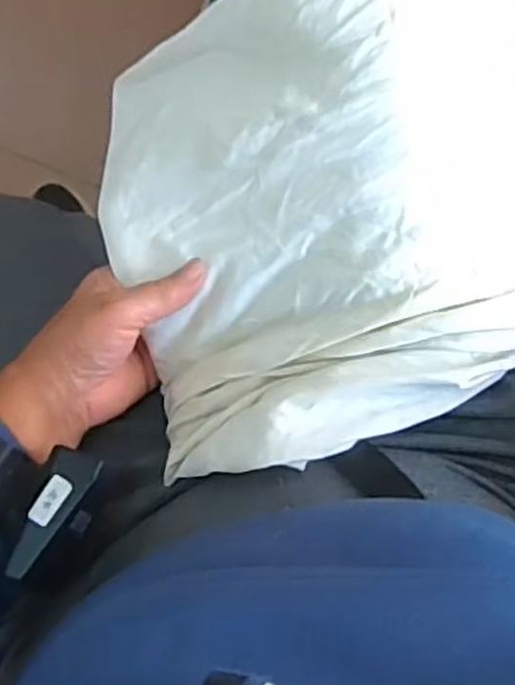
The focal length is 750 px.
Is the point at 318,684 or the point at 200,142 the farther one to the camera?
the point at 200,142

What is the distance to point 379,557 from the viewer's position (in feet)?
0.999

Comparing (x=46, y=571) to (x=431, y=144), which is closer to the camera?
(x=46, y=571)

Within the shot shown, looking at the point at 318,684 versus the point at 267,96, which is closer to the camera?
the point at 318,684

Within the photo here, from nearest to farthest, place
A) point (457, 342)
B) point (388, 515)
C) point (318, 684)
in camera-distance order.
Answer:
point (318, 684) → point (388, 515) → point (457, 342)

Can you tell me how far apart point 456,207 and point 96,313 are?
20.8 centimetres

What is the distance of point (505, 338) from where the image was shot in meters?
0.423

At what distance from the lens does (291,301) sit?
430mm

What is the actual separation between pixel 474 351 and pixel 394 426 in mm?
63

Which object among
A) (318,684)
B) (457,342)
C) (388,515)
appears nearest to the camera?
(318,684)

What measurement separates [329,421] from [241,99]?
7.52 inches

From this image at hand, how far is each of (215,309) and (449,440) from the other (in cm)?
16.0

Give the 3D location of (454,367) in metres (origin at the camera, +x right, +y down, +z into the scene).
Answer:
(0.111, 0.015, 0.411)

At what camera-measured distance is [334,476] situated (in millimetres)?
397

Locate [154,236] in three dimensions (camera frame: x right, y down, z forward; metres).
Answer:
(-0.059, -0.062, 0.452)

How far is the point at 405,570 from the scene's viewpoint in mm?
295

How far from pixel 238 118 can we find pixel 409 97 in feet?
0.319

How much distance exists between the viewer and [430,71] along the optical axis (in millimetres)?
435

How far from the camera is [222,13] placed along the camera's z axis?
44.8 cm

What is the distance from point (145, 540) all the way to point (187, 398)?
94mm

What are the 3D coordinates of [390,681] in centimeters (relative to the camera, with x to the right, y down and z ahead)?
(4.5, 11.5, 24.4)

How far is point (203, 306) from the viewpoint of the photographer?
44.8cm

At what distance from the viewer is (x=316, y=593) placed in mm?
285
